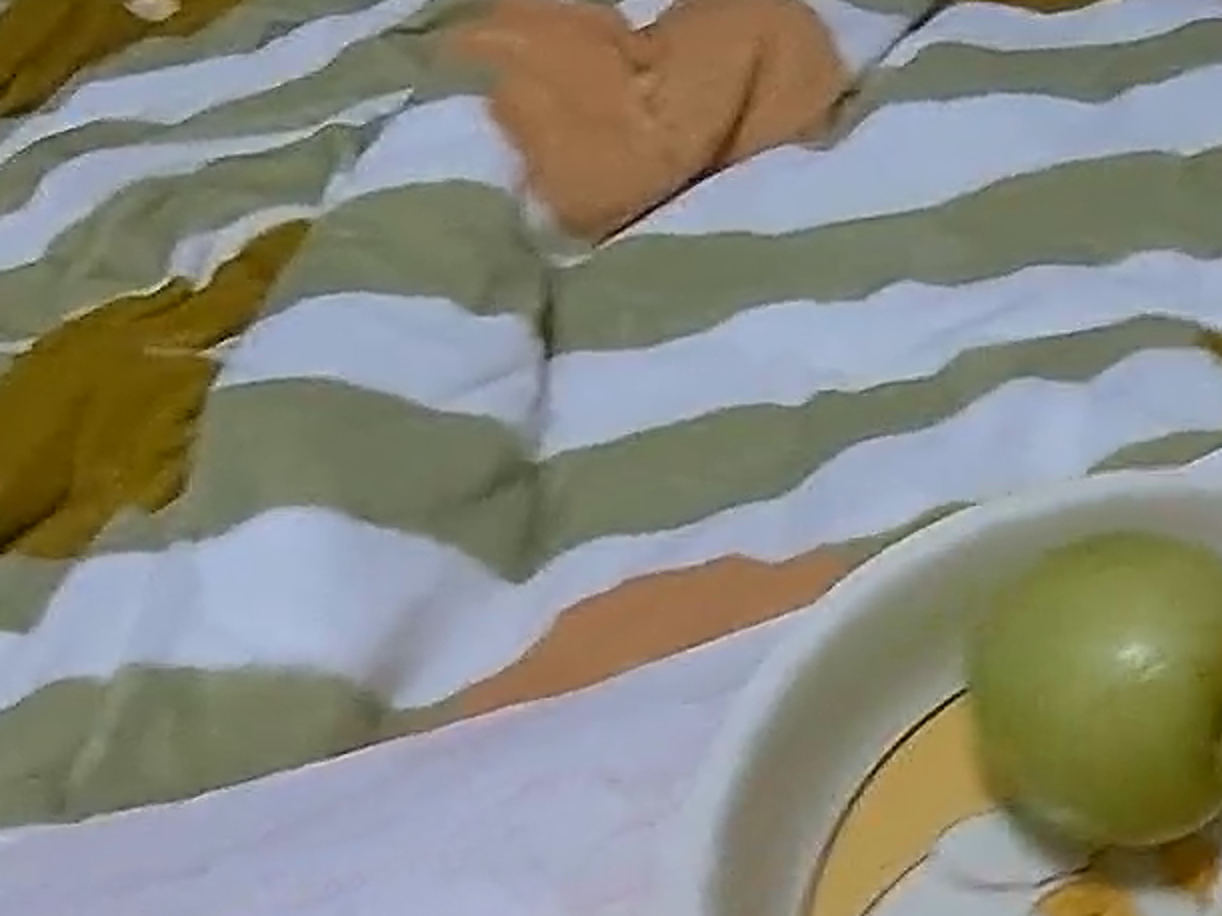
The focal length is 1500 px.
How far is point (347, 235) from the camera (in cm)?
66.1
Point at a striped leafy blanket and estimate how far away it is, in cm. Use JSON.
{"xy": [149, 369], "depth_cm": 62.3}
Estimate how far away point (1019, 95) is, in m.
0.778
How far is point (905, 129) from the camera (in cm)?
76.7
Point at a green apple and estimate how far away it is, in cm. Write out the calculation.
Position in the image: (1127, 683)
Opposite edges: (1125, 533), (1125, 845)
Apparent size = 845 - 533 = 312 px
Physical size: about 5.2 cm
Distance = focal length * physical size / apparent size = 1500 * 5.2 / 312 = 25.0 cm
